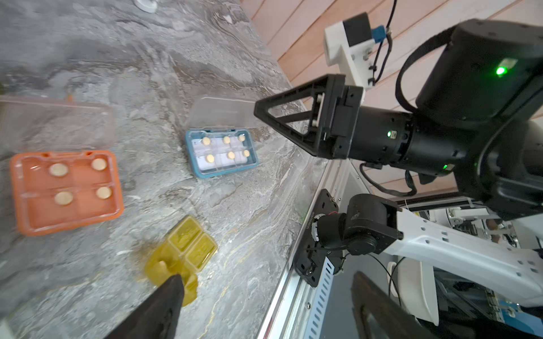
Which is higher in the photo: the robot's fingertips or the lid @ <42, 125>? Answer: The lid @ <42, 125>
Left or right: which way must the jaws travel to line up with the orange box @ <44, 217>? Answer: Left
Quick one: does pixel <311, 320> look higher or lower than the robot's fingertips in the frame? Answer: Lower
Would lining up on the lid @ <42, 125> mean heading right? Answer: Nope
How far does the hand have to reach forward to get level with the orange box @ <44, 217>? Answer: ~64 millimeters
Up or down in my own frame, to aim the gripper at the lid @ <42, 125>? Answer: Up
